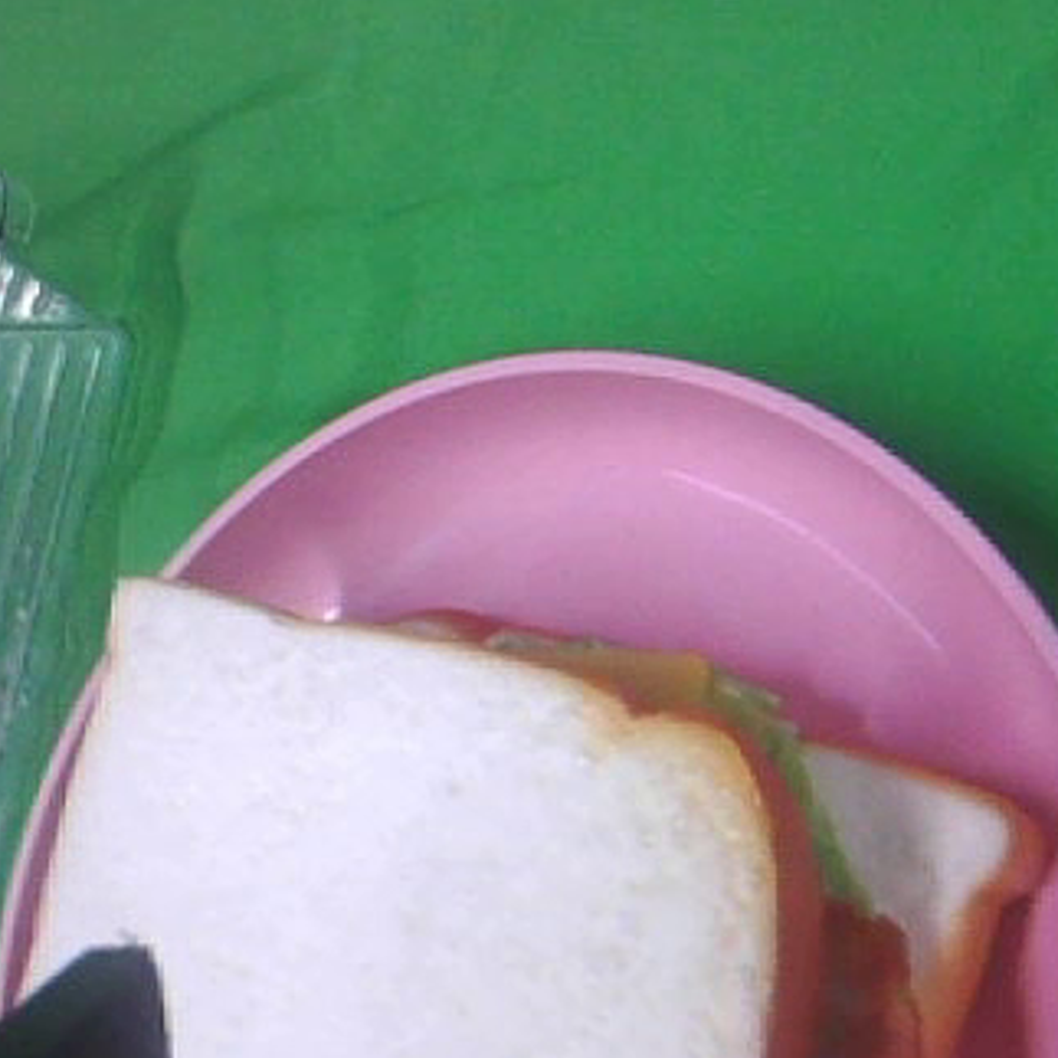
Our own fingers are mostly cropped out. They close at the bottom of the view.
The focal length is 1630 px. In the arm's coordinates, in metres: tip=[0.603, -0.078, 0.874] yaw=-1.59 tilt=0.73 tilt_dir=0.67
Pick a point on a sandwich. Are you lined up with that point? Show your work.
Sandwich: at (568, 971)
Where the gripper would land, going straight down: (1050, 976)
Error right in the picture ≈ -0.054 m
Error up in the picture ≈ 0.001 m
Picture right, in the arm's axes = (cos(yaw), sin(yaw)) = (cos(-1.59), sin(-1.59)) = (-0.019, -1.000)
Picture up, in the arm's axes = (-sin(yaw), cos(yaw)) = (1.000, -0.019)
Move = error right × picture right + error up × picture up = -0.054 × (-0.019, -1.000) + 0.001 × (1.000, -0.019) = (0.002, 0.054) m
Goal = tip + move = (0.603, -0.078) + (0.002, 0.054) = (0.605, -0.024) m
Length of the move = √(0.002² + 0.054²) = 0.054 m
Lined up (within 0.02 m)? 0.054 ≥ 0.02, so no
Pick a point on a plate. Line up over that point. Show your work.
Plate: at (627, 496)
Where the gripper would land, going straight down: (1050, 976)
Error right in the picture ≈ -0.070 m
Error up in the picture ≈ 0.081 m
Picture right, in the arm's axes = (cos(yaw), sin(yaw)) = (cos(-1.59), sin(-1.59)) = (-0.019, -1.000)
Picture up, in the arm's axes = (-sin(yaw), cos(yaw)) = (1.000, -0.019)
Move = error right × picture right + error up × picture up = -0.070 × (-0.019, -1.000) + 0.081 × (1.000, -0.019) = (0.082, 0.068) m
Goal = tip + move = (0.603, -0.078) + (0.082, 0.068) = (0.685, -0.010) m
Length of the move = √(0.082² + 0.068²) = 0.107 m
Lined up before the move (within 0.02 m)? 0.107 ≥ 0.02, so no
